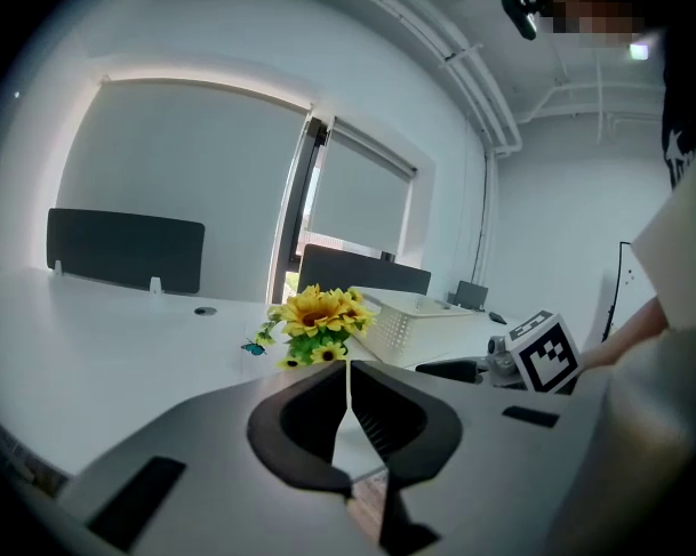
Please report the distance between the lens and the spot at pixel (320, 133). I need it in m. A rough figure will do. 0.82 m
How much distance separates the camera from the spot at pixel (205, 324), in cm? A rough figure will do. 35 cm
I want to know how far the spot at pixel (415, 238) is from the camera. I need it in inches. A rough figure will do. 44 in
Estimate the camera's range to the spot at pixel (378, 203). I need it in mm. 1051 mm
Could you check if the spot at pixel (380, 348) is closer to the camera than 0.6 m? yes
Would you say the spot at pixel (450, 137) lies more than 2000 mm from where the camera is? no
